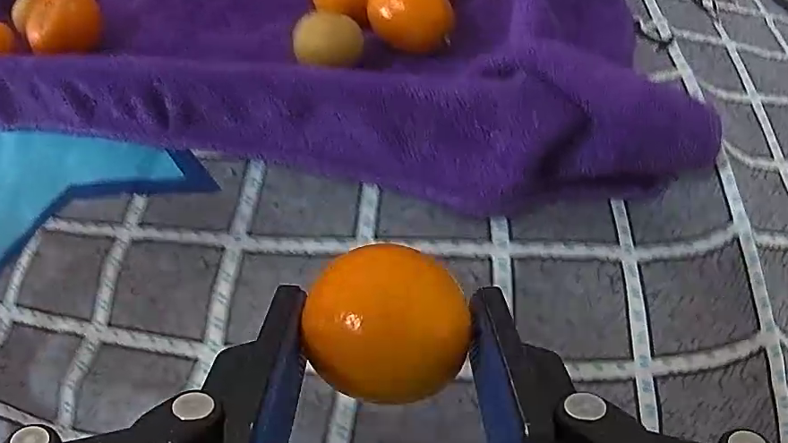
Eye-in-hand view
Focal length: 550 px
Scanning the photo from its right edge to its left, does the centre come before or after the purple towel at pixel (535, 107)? After
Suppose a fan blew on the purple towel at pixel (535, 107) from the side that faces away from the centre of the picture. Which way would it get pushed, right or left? Left
